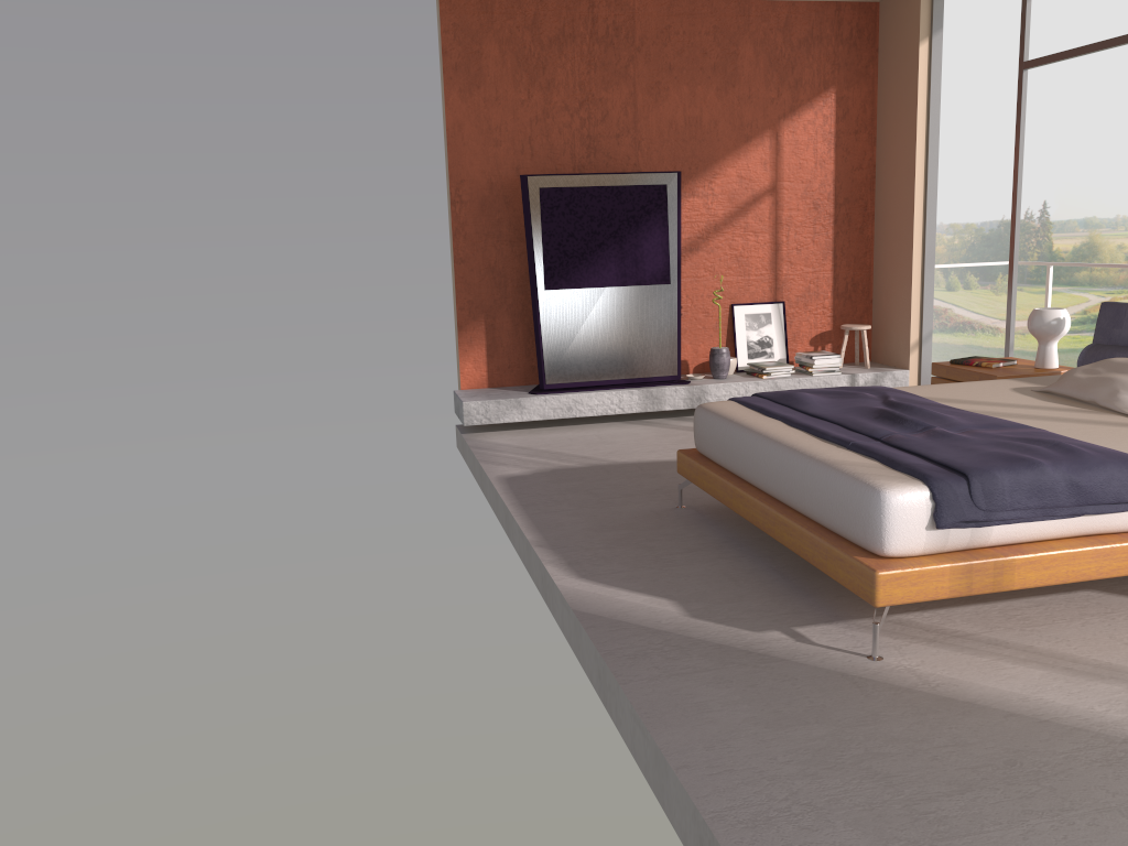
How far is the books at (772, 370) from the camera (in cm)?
770.9
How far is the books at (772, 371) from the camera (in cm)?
772.7
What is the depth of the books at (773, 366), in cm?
771.0
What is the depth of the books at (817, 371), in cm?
778.3
